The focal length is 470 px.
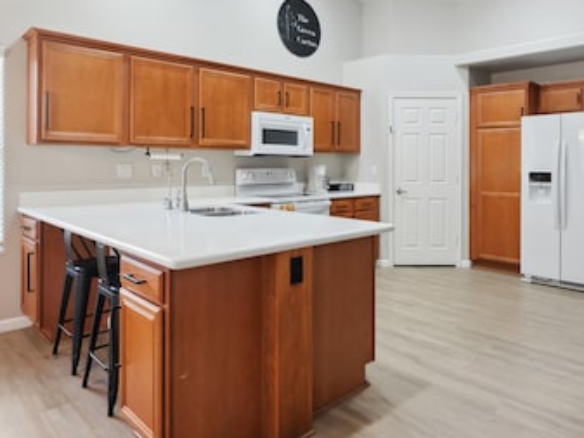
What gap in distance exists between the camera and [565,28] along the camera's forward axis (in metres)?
4.48

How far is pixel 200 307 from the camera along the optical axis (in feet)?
6.26

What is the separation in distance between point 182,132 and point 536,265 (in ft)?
12.1

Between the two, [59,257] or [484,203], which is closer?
[59,257]

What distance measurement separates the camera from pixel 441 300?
4233mm

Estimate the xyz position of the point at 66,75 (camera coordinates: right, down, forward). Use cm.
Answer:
(-161, -105, 343)

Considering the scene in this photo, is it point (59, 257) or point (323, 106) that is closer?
point (59, 257)

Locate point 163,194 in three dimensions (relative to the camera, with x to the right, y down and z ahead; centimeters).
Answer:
(-112, -24, 428)

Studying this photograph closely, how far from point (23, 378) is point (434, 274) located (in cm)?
384

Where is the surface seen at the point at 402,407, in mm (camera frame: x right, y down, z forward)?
(570, 940, 2447)

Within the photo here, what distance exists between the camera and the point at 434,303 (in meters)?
4.14

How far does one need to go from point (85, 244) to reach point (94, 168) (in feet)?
2.80

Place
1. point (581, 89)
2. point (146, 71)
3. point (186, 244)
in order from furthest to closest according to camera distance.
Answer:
1. point (581, 89)
2. point (146, 71)
3. point (186, 244)

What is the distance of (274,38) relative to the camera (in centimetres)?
497

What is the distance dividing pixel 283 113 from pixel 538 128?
2.59m

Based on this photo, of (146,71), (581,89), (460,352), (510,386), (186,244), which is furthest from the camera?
(581,89)

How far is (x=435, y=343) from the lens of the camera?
326 cm

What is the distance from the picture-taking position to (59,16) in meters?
3.64

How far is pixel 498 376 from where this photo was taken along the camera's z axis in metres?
2.75

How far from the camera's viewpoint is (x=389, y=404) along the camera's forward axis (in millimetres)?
2483

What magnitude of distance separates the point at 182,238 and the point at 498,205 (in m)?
4.17

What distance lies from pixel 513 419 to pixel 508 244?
3190 mm
